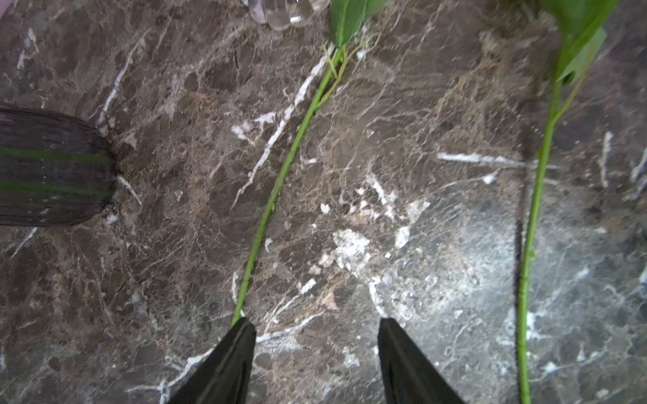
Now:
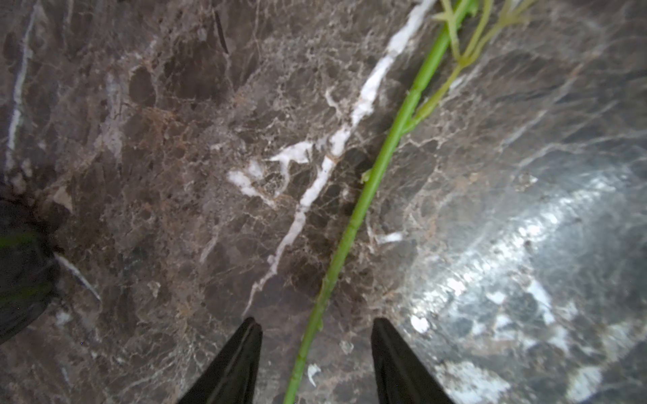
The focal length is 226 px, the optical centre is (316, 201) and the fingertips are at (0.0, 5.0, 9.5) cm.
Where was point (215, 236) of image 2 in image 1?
[220, 162]
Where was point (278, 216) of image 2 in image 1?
[256, 150]
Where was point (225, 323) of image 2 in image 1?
[219, 215]
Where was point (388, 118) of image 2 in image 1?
[310, 102]
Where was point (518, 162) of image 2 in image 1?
[365, 124]
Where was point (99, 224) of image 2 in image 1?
[151, 156]
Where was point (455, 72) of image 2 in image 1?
[335, 83]
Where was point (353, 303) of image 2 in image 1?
[291, 198]
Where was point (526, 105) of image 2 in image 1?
[367, 100]
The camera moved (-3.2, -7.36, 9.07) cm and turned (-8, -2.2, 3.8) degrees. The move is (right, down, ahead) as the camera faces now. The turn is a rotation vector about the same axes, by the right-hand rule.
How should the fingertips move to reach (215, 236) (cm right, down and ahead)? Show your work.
In image 1: (220, 162)
Lens distortion: small
Without the rotation = (220, 162) rotated by (8, 2.2, -3.8) degrees = (224, 136)
Parallax in y = 136 - 236 = -100 px
Pixels from centre = 136 - 201 = -65 px
Depth = (focal length · move down - pixels from centre · move ahead) / parallax = (226 · (-7.36) - (-65) · 9.07) / (-100) = (-1663.36 - (-589.55)) / (-100) = -1073.81 / (-100) = 10.7 cm
Right of the camera = (x - centre x) · depth / focal length = (215 - 316) · 10.7 / 226 = -4.8 cm
Down from the camera = (y - centre y) · depth / focal length = (236 - 201) · 10.7 / 226 = 1.7 cm
From the fingertips = (right, down, depth) - fingertips = (-4.8, 1.7, 10.7) - (0.0, 5.0, 9.5) = (-4.8, -3.3, 1.2) cm
Between the fingers? no
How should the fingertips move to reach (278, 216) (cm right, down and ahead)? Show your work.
In image 1: (256, 150)
Lens distortion: small, but non-square pixels can throw off triangulation
Depth by eye ≈ 10.6 cm
Right of the camera = (x - centre x) · depth / focal length = (278 - 316) · 10.6 / 226 = -1.8 cm
Down from the camera = (y - centre y) · depth / focal length = (216 - 201) · 10.6 / 226 = 0.7 cm
From the fingertips = (right, down, depth) - fingertips = (-1.8, 0.7, 10.6) - (0.0, 5.0, 9.5) = (-1.8, -4.3, 1.1) cm
Between the fingers? no
